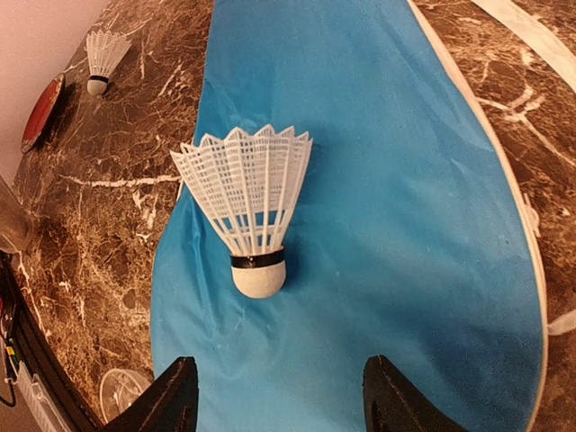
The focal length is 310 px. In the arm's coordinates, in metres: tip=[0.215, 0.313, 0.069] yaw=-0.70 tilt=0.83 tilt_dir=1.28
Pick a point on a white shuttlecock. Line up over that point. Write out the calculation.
White shuttlecock: pixel (243, 177)
Where the gripper would land: (322, 353)
Error right in the image ≈ -0.020 m
Error up in the image ≈ 0.076 m
Image right, in the arm's axes = (cos(yaw), sin(yaw)) = (cos(-0.70), sin(-0.70)) = (0.765, -0.644)
Image up, in the arm's axes = (-sin(yaw), cos(yaw)) = (0.644, 0.765)
Move = error right × image right + error up × image up = -0.020 × (0.765, -0.644) + 0.076 × (0.644, 0.765) = (0.034, 0.071) m
Goal = tip + move = (0.215, 0.313) + (0.034, 0.071) = (0.249, 0.384) m
Length of the move = √(0.034² + 0.071²) = 0.079 m
Lined up to begin with (within 0.02 m)? 0.079 ≥ 0.02, so no
